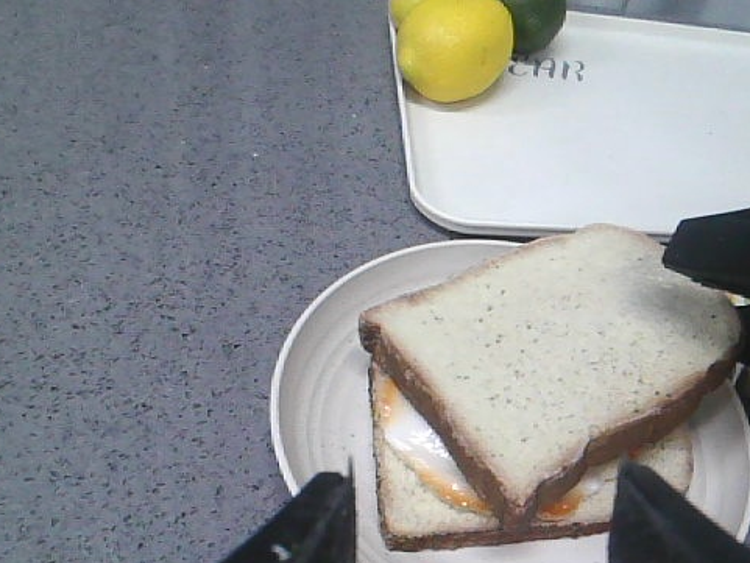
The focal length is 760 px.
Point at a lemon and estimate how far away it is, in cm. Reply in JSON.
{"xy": [452, 41], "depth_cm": 46.3}
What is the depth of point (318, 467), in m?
0.299
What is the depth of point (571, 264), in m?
0.342
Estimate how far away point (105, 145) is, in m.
0.417
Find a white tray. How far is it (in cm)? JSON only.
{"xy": [660, 123], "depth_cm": 53.6}
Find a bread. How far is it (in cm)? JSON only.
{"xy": [560, 356], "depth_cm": 30.4}
